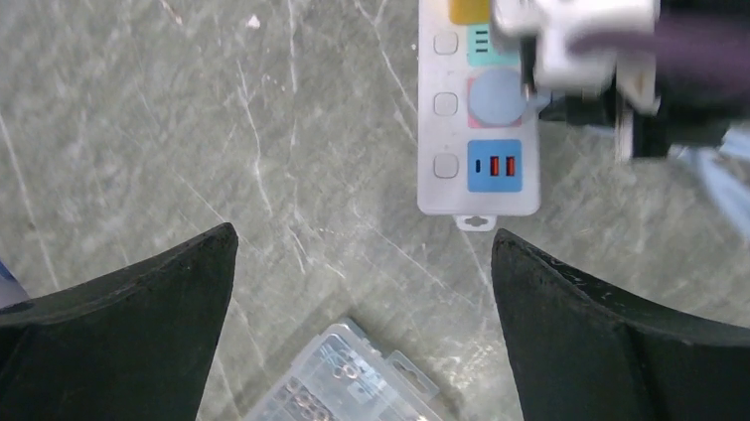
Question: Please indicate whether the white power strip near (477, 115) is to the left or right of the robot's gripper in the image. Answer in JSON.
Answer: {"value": "right"}

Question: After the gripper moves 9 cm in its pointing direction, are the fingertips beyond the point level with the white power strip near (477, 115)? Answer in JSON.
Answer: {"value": false}

